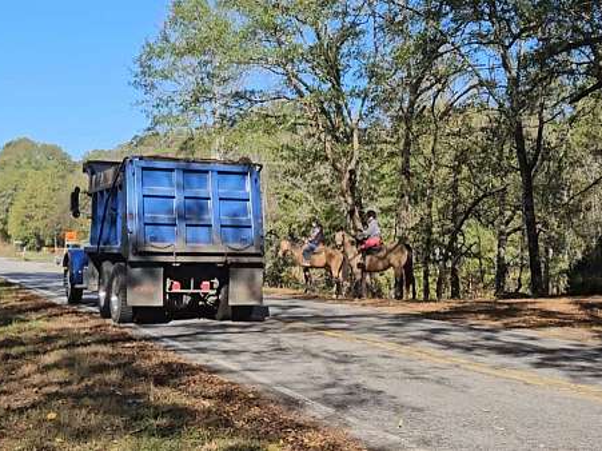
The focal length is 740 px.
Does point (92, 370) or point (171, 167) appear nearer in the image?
point (92, 370)

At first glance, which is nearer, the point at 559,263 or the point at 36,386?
the point at 36,386

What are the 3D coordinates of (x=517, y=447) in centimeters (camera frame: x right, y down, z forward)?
(171, 176, 584)

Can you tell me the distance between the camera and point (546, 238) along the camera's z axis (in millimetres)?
34822

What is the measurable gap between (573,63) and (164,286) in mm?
10004

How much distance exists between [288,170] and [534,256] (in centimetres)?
1162

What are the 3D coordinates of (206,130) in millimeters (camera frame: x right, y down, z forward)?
(-3446, -3473, 27139)

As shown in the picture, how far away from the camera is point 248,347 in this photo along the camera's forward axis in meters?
11.3

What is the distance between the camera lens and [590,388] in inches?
321

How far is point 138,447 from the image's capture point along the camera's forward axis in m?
5.71

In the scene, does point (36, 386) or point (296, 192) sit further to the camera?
point (296, 192)

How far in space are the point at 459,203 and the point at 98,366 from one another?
24.8 m

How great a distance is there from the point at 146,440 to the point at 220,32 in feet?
65.7

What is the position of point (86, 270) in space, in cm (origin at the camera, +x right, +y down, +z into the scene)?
(-505, 105, 1760)

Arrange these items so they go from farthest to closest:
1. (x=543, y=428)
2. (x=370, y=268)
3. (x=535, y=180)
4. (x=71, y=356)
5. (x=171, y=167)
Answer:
(x=535, y=180)
(x=370, y=268)
(x=171, y=167)
(x=71, y=356)
(x=543, y=428)

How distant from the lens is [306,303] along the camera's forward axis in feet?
64.6

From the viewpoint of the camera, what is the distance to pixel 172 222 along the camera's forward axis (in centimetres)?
1365

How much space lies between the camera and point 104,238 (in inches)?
612

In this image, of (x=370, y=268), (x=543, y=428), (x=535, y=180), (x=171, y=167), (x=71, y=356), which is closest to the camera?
(x=543, y=428)

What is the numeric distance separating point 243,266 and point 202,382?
19.0ft

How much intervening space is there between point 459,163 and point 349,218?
16.5ft

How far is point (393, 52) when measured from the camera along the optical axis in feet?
71.1

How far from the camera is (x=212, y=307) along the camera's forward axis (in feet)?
52.3
